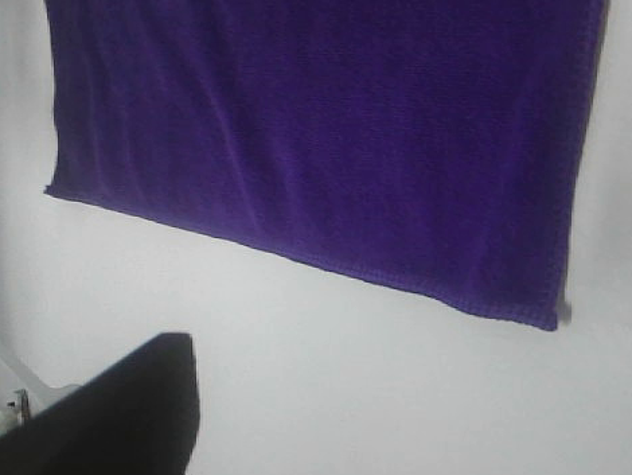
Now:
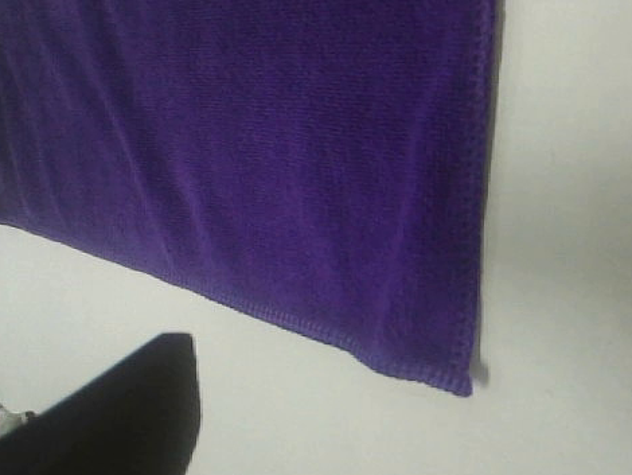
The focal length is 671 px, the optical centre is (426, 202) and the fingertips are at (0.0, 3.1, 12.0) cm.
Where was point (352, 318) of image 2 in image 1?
[442, 269]
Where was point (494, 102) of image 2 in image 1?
[595, 76]
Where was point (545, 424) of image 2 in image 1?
[622, 353]
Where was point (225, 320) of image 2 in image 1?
[307, 279]
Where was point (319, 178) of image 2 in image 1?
[420, 146]
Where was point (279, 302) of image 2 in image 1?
[367, 259]
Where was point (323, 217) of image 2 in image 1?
[421, 180]
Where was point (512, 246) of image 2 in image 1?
[604, 200]
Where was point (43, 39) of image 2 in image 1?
[144, 28]
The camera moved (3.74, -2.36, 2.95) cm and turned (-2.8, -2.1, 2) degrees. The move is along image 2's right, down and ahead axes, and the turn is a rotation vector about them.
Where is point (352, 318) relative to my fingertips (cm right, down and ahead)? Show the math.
In image 1: (442, 269)
Lens distortion: small
With the camera's turn undone = (442, 269) rotated by (2.8, 2.1, -2) degrees = (468, 235)
Disparity in x = 468 − 352 = 116 px
Pixels from centre = 468 − 426 = 42 px
Depth = (focal length × move right − pixels from centre × move ahead) ÷ disparity = (671 × 3.74 − 42 × 2.95) ÷ 116 = (2509.54 − 123.9) ÷ 116 = 2385.64 ÷ 116 = 20.6 cm
Right of the camera = (x − centre x) × depth ÷ focal length = (352 − 426) × 20.6 ÷ 671 = -2.3 cm
Down from the camera = (y − centre y) × depth ÷ focal length = (318 − 202) × 20.6 ÷ 671 = 3.6 cm
Offset = (right, down, depth) − fingertips = (-2.3, 3.6, 20.6) − (0.0, 3.1, 12.0) = (-2.3, 0.5, 8.6) cm
Would the fingertips close on that exact spot? no
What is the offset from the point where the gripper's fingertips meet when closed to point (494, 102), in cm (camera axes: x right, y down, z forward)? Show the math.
In image 1: (595, 76)
Lens distortion: small
With the camera's turn undone = (595, 76) rotated by (2.8, 2.1, -2) degrees = (618, 34)
Disparity in x = 618 − 494 = 124 px
Pixels from centre = 618 − 426 = 192 px
Depth = (focal length × move right − pixels from centre × move ahead) ÷ disparity = (671 × 3.74 − 192 × 2.95) ÷ 124 = (2509.54 − 566.4) ÷ 124 = 1943.14 ÷ 124 = 15.7 cm
Right of the camera = (x − centre x) × depth ÷ focal length = (494 − 426) × 15.7 ÷ 671 = 1.6 cm
Down from the camera = (y − centre y) × depth ÷ focal length = (102 − 202) × 15.7 ÷ 671 = -2.3 cm
Offset = (right, down, depth) − fingertips = (1.6, -2.3, 15.7) − (0.0, 3.1, 12.0) = (1.6, -5.4, 3.7) cm
Would the fingertips close on that exact spot? no
